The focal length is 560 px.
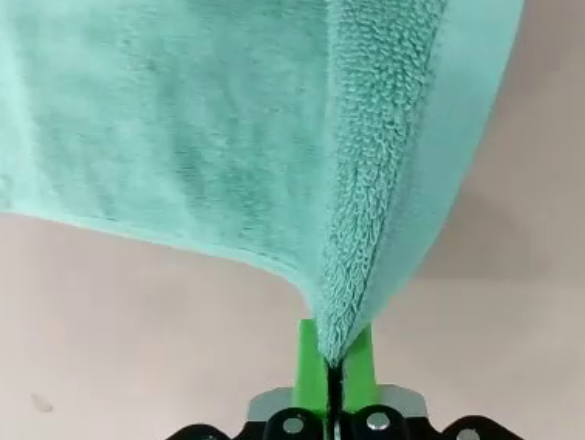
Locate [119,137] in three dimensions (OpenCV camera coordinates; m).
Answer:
(-0.084, -0.040, 0.263)

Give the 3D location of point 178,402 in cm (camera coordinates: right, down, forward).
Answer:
(-6.9, 10.8, 32.0)

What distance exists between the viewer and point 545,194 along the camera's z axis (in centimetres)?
21.0

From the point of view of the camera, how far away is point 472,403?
0.257 metres

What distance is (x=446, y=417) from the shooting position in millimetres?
265

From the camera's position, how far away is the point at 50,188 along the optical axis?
29.0 cm

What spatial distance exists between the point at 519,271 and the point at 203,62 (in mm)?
163

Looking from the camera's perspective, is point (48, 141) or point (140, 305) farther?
point (140, 305)

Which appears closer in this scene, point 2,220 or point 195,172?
point 195,172

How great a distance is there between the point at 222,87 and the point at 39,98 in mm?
109

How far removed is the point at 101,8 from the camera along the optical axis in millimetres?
241

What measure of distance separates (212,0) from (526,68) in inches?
5.15

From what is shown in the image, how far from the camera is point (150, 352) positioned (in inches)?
12.26

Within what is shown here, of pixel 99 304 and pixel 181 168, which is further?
pixel 99 304

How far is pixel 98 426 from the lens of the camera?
36.0 cm

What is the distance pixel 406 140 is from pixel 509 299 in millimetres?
133

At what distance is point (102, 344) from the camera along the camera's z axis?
0.323 m
